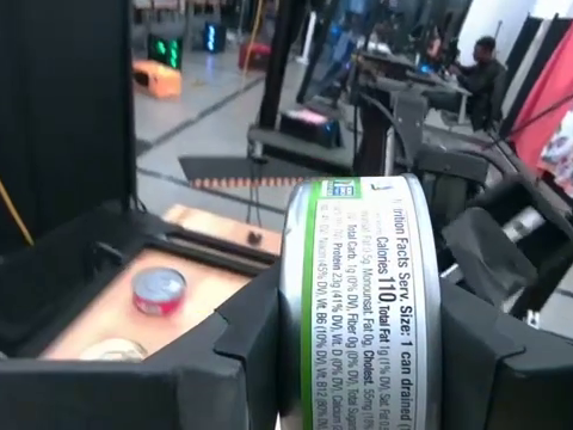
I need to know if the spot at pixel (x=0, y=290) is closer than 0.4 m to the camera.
No.
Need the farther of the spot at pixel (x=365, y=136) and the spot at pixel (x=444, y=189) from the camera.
The spot at pixel (x=365, y=136).
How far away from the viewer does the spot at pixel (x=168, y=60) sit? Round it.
Around 5.2 m.
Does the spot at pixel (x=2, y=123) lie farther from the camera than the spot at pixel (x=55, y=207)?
No.
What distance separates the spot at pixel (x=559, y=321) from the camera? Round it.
Around 2.3 m.
